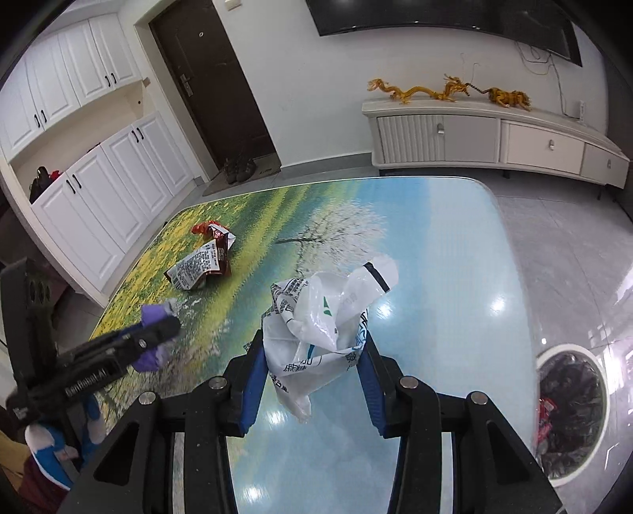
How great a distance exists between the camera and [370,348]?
0.099 metres

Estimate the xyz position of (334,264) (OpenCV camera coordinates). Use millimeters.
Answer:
(21, -11, 229)

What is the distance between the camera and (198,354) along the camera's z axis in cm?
20.6

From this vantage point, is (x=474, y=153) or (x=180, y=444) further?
(x=474, y=153)

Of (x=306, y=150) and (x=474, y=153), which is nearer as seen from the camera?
(x=474, y=153)

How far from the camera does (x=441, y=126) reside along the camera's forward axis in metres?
0.779

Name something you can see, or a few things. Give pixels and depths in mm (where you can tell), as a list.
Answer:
- round trash bin [570,407]
- table [435,245]: 206 mm
- crumpled white plastic bag [325,320]: 108 mm

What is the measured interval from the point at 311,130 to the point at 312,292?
1401 mm

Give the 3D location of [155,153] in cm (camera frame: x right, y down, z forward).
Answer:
(-137.0, -107.1, 159.6)

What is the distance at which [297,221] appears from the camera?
11.57 inches

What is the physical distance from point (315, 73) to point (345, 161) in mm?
567

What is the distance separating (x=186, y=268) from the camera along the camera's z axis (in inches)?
10.05

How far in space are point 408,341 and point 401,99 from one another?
1121 mm

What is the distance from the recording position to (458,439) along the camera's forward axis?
0.058 meters

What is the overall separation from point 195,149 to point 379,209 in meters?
2.276

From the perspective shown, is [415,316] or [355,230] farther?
[355,230]

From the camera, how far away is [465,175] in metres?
1.012

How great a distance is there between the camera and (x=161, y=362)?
16.5 centimetres
